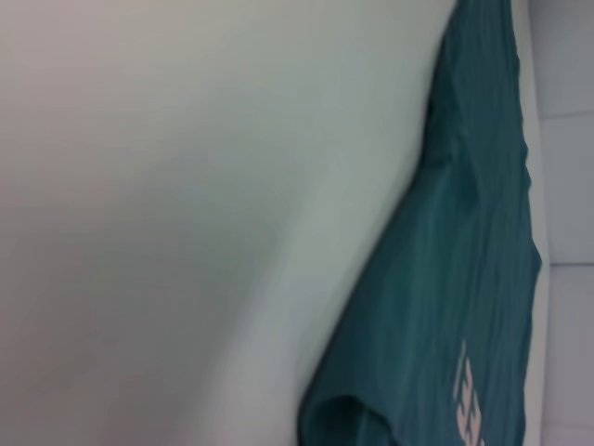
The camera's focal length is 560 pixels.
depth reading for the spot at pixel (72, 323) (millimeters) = 113
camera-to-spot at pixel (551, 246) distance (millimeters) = 1212
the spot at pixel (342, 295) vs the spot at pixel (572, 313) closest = spot at pixel (342, 295)
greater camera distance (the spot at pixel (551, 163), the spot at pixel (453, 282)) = spot at pixel (551, 163)
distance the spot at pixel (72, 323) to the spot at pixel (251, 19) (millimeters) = 103
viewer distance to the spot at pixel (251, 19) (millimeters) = 168
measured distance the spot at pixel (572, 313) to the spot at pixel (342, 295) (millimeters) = 1082
